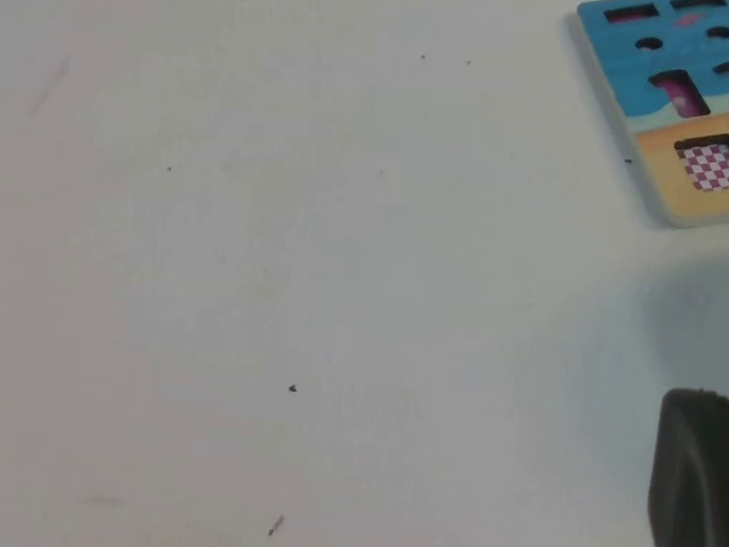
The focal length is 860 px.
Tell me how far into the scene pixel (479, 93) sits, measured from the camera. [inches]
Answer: About 15.1 inches.
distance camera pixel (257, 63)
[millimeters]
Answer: About 433 millimeters.
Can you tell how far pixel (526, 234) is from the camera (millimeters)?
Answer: About 311 millimeters.
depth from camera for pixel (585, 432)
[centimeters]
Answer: About 24.5 centimeters.
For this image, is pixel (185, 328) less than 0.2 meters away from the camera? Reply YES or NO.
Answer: NO.
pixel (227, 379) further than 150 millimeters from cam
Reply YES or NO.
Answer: YES.
